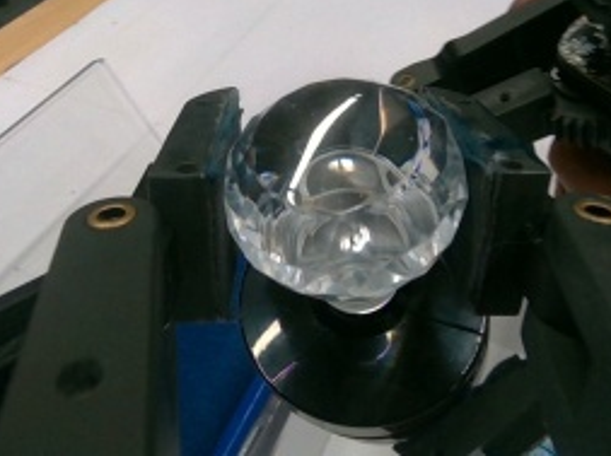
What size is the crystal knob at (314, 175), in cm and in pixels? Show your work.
Actual size: about 4.1 cm
Opposite edges: (235, 142), (453, 234)
Size in pixels = sqrt((453 - 235)^2 + (234 - 142)^2) = 237 px
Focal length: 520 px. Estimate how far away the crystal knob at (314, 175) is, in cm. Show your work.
Distance from the camera = focal length * actual size / size in pixels = 520 * 4.1 / 237 = 9.0 cm
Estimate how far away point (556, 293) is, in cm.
7.6
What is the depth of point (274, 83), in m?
0.355
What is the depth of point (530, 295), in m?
0.085
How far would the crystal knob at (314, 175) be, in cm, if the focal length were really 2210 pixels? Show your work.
Distance from the camera = focal length * actual size / size in pixels = 2210 * 4.1 / 237 = 38.2 cm
